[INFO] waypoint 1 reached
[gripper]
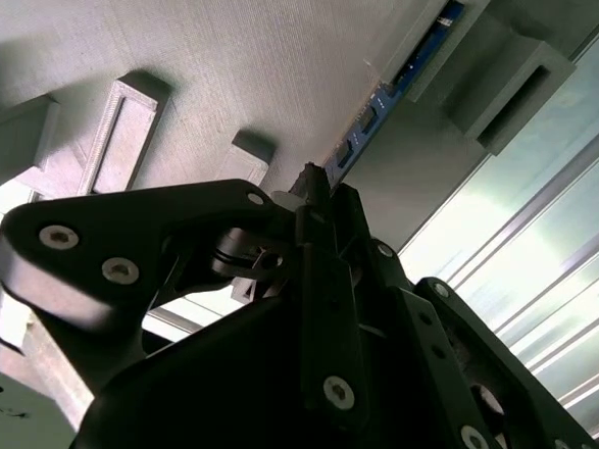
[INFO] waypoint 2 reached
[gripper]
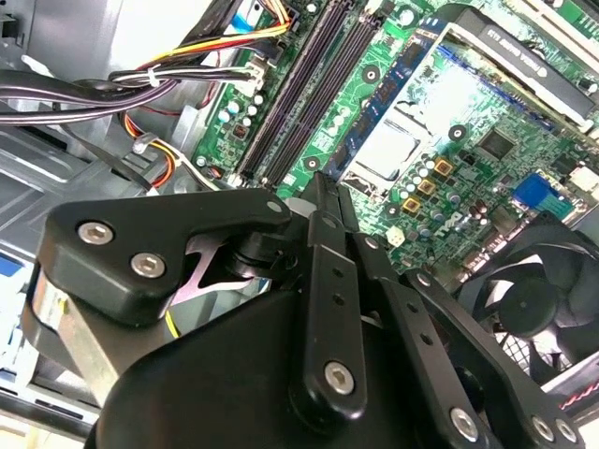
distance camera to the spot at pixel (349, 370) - 6.7 cm
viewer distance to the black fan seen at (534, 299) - 21.1 cm
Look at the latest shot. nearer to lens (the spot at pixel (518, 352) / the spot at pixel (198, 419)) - the spot at pixel (198, 419)
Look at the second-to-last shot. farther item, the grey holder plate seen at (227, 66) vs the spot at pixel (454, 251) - the spot at pixel (454, 251)
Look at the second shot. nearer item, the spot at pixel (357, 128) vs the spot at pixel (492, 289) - the spot at pixel (357, 128)
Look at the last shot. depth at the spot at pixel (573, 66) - 23.4 cm
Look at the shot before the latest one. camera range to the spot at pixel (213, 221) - 10.1 cm
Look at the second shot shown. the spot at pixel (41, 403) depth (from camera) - 20.5 cm
